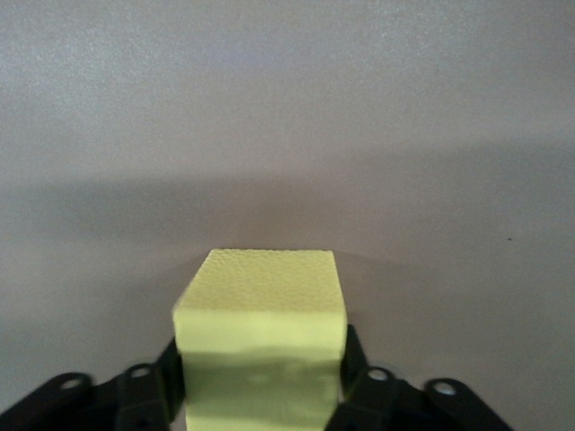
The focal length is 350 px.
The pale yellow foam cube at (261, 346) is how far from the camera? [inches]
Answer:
The camera is 4.9 in from the pale yellow foam cube at (261, 346).
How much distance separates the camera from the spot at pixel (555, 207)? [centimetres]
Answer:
Roughly 16.1 cm from the viewpoint.
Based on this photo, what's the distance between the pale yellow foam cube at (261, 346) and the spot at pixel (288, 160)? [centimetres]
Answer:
Close to 8.0 cm.
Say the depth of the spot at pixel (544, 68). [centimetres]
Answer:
Around 14.4 cm.
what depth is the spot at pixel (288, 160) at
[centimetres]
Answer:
That's 15.8 cm.
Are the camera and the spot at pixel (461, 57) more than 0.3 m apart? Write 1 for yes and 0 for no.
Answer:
0
